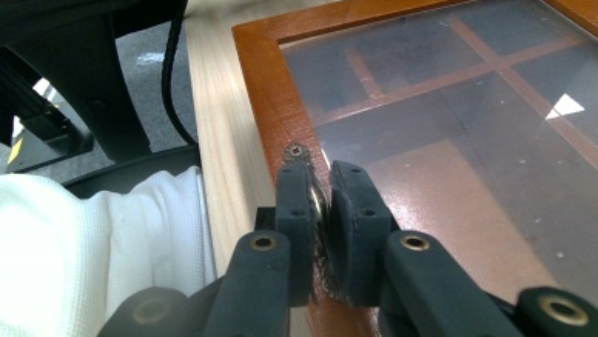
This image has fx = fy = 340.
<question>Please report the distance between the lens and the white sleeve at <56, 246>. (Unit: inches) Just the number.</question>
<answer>9.7</answer>
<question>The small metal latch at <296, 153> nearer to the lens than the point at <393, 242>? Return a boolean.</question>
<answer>False</answer>
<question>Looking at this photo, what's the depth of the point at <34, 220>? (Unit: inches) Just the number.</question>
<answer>10.2</answer>
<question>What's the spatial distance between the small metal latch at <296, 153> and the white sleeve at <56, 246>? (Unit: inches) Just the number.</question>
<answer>8.6</answer>
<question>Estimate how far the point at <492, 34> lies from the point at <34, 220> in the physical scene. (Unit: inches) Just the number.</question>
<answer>14.0</answer>
